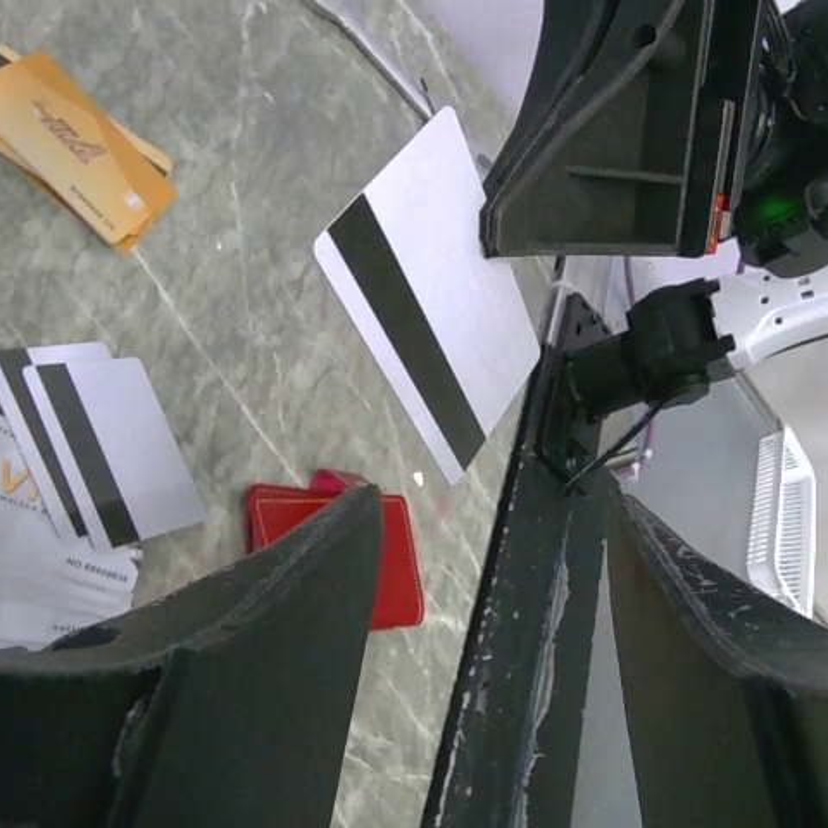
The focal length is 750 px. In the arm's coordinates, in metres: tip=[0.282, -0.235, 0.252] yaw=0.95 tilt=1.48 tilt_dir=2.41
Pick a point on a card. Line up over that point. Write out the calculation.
Card: pixel (100, 409)
Going straight down, the gripper lands at: (40, 671)
Offset right in the image: about -0.013 m (as if seen from straight overhead; perspective puts the point's pixel right of the landing spot)
Offset up in the image: about 0.109 m
Image right, in the arm's axes = (cos(yaw), sin(yaw)) = (cos(0.95), sin(0.95)) = (0.582, 0.813)
Image up, in the arm's axes = (-sin(yaw), cos(yaw)) = (-0.813, 0.582)
Move = offset right * image right + offset up * image up = -0.013 * (0.582, 0.813) + 0.109 * (-0.813, 0.582) = (-0.096, 0.053) m
Target = tip + move = (0.282, -0.235) + (-0.096, 0.053) = (0.186, -0.182) m
Distance to move = sqrt((-0.096)^2 + 0.053^2) = 0.110 m
Lined up before moving (within 0.02 m)? 0.110 >= 0.02, so no
